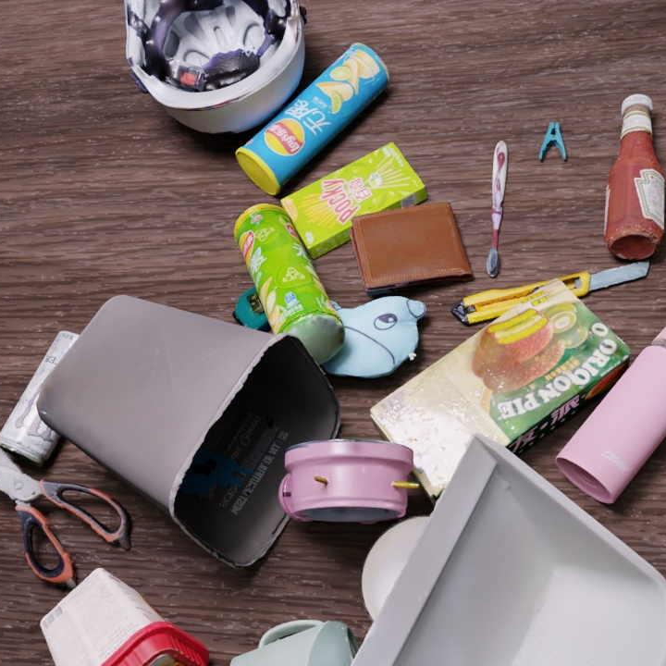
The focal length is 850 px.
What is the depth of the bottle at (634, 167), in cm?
93.4
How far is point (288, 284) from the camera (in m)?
0.880
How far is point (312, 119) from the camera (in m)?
1.021
